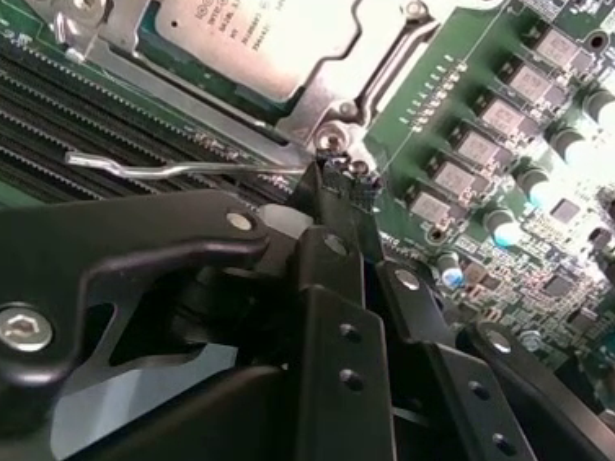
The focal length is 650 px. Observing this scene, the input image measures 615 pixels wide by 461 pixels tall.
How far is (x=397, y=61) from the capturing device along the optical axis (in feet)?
0.533

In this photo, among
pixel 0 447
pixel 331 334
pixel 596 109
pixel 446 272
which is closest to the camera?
pixel 0 447

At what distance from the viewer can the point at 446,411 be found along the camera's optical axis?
9.1 centimetres

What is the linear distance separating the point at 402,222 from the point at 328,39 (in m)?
0.060

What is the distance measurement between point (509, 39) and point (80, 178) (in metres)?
0.120

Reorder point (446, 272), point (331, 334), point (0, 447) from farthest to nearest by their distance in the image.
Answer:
point (446, 272), point (331, 334), point (0, 447)

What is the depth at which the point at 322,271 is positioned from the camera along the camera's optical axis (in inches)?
4.50

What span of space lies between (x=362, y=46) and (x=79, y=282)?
0.332 ft

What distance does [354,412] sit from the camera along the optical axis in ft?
0.259

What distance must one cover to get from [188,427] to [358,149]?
0.114 meters

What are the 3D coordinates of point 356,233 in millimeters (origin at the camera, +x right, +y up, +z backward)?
(10, -1, -139)

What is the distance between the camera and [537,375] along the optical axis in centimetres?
11.8

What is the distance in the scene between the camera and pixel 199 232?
10.7 cm

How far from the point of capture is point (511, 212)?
18.7cm

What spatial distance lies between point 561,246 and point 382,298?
9.6cm

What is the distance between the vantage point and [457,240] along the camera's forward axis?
0.635 feet

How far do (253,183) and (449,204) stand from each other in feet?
0.179

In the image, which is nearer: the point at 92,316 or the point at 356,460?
the point at 356,460

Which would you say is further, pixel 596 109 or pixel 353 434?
pixel 596 109

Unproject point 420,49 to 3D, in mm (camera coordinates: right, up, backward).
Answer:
(28, 45, -161)

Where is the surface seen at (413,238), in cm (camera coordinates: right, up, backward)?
(3.1, -0.2, -19.3)

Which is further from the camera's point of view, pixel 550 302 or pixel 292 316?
pixel 550 302

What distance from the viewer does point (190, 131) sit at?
0.174 metres
